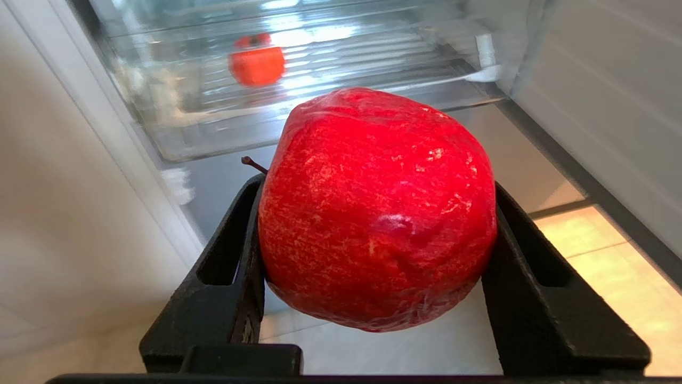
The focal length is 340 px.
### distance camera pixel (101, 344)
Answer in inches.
about 42.9 inches

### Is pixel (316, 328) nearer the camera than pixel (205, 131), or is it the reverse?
pixel (205, 131)

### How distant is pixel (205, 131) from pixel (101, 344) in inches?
about 41.8 inches

